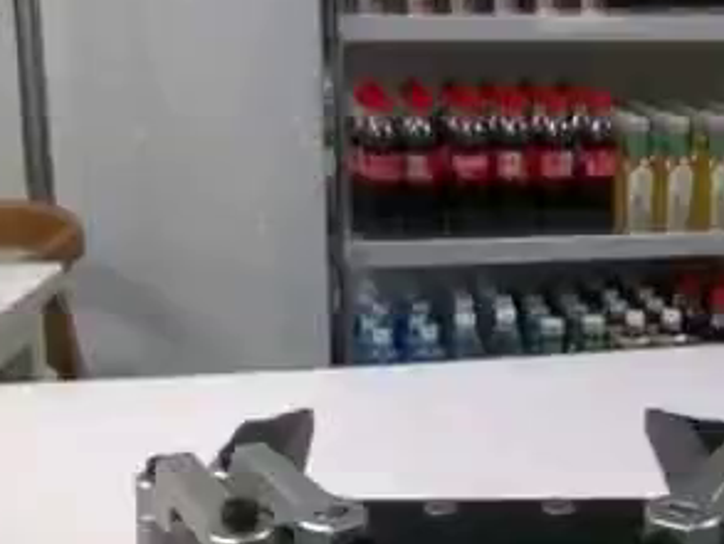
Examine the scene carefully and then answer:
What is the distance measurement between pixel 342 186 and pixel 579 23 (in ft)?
1.525

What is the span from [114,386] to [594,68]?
4.302 ft

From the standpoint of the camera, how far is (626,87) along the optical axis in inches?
64.17

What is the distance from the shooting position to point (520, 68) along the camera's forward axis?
1598 mm

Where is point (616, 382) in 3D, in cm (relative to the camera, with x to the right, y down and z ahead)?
(17.5, 7.5, 55.1)

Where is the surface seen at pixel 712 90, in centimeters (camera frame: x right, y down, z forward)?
(74.1, -38.2, 164.0)

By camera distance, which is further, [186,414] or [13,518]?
[186,414]

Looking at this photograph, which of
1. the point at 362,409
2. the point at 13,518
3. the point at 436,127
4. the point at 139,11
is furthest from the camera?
the point at 139,11

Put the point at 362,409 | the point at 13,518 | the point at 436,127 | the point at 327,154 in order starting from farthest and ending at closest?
the point at 436,127
the point at 327,154
the point at 362,409
the point at 13,518

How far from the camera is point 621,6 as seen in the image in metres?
1.313

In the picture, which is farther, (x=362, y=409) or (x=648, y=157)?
(x=648, y=157)

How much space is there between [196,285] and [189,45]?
537 millimetres

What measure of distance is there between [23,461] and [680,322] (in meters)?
1.170

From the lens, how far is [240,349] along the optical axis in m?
1.952

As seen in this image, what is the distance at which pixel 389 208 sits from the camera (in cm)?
134.6

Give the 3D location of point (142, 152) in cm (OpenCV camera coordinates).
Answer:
(-48.2, -26.8, 184.4)

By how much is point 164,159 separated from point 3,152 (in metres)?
0.343

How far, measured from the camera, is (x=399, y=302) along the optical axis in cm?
150.6

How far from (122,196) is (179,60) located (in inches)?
12.94

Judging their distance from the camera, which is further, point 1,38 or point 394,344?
point 1,38

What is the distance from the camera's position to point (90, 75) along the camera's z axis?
71.18 inches

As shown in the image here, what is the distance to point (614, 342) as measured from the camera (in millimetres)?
1386

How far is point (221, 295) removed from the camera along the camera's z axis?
192.0cm
